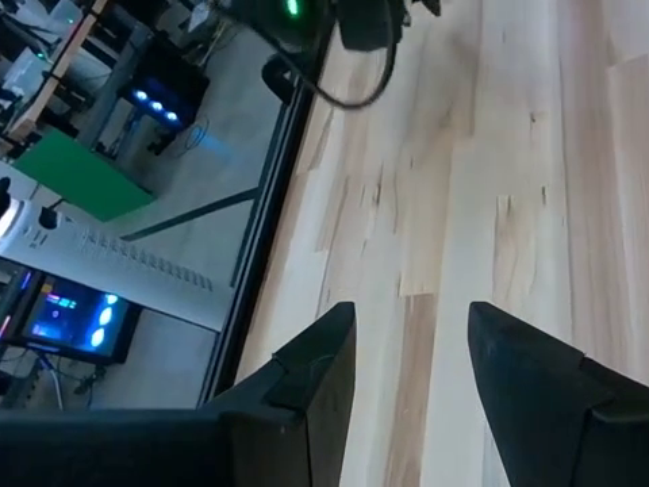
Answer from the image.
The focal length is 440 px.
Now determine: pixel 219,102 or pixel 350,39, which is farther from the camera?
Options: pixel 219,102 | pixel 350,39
pixel 219,102
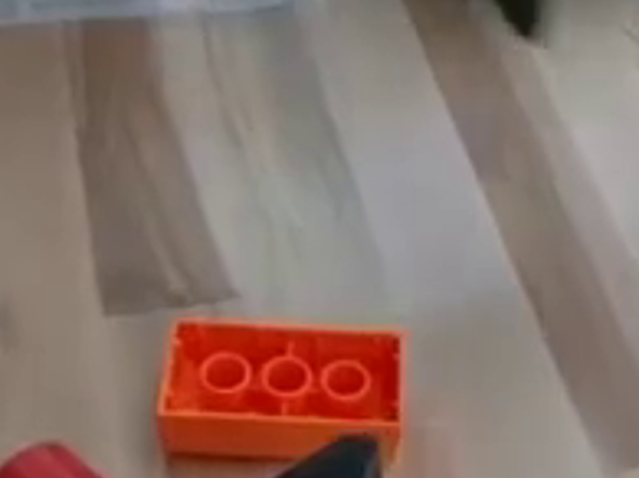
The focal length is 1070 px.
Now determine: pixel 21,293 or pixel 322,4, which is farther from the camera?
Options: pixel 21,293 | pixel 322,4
pixel 322,4
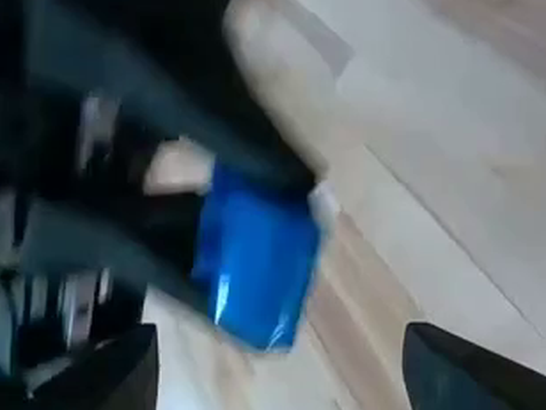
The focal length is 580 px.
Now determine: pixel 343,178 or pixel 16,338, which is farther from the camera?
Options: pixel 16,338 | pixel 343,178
pixel 343,178
